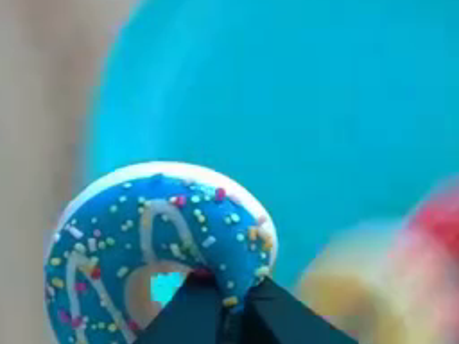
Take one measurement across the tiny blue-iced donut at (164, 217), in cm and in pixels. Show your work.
Physical span ≈ 4.1 cm
Edges: (47, 303), (257, 202)
Span in pixels = √((257 - 47)² + (303 - 202)²) = 233 px
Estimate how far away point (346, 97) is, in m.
0.213
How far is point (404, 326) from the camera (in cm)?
16.0
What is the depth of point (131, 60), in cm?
22.5
